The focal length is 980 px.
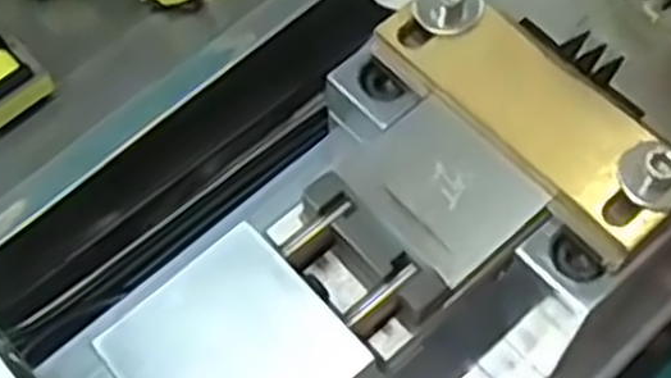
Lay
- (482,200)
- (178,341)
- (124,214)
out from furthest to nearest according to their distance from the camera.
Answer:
(124,214) > (482,200) > (178,341)

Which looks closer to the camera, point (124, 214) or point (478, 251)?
point (478, 251)

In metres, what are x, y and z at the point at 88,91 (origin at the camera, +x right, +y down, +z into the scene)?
(-0.078, -0.031, 0.307)

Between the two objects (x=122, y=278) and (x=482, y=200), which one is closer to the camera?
(x=482, y=200)

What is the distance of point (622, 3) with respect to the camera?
0.233m

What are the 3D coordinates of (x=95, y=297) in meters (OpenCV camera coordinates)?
(-0.074, 0.033, 0.301)

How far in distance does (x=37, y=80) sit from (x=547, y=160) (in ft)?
0.506

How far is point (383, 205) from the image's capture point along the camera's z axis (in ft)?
0.690

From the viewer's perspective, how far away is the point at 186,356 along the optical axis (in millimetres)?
189

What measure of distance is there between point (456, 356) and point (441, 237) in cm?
9.8

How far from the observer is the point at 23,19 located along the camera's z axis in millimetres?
321

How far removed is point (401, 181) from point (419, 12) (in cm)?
4.1

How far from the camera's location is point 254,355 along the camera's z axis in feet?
0.623

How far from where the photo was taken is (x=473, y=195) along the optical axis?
21.4cm

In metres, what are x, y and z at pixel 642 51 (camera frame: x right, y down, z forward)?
(0.071, -0.032, 0.228)

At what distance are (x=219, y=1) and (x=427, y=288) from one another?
0.159 metres

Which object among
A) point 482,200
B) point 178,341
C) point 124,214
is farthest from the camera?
point 124,214

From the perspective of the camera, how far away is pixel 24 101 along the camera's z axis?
0.933 feet

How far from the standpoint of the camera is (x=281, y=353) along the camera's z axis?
7.50 inches

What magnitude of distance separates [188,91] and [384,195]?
8.6 cm

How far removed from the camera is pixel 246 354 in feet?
0.623

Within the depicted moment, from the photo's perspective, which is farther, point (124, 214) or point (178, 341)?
point (124, 214)
